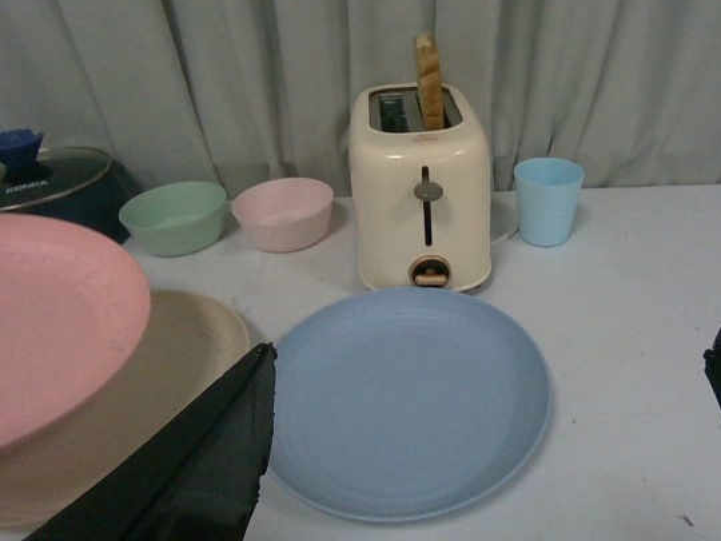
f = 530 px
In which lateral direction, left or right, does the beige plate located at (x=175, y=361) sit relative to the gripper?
left

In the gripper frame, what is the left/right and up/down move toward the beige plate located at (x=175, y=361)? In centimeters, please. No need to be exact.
left by 23 cm, down by 26 cm

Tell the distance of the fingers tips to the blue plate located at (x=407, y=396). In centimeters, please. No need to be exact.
34 cm

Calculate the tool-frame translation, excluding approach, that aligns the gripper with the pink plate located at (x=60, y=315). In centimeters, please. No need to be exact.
left by 28 cm, down by 19 cm

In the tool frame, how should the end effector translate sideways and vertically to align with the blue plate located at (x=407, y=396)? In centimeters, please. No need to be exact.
left by 2 cm, down by 26 cm

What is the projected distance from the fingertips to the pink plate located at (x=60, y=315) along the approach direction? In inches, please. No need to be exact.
9 in

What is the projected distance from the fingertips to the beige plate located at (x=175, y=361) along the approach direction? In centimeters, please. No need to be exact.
27 cm

